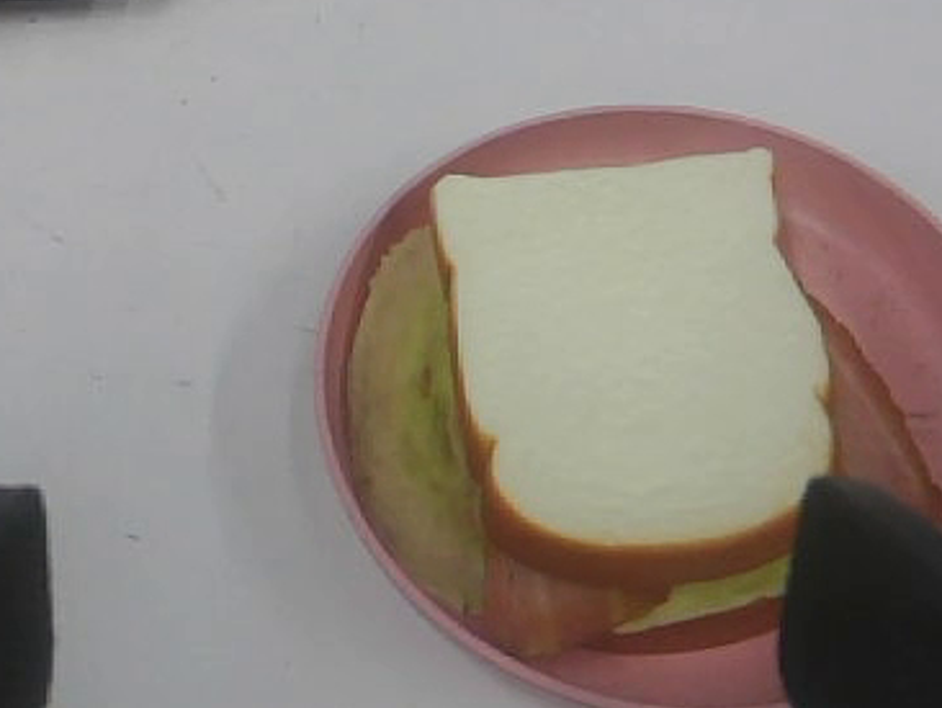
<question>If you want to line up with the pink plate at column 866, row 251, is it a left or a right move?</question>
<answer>right</answer>
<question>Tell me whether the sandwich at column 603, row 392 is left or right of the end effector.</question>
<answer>right</answer>
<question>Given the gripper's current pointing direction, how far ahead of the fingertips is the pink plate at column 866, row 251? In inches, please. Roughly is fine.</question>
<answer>11</answer>
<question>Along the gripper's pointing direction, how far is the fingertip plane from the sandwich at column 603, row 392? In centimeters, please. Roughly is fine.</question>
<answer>21</answer>
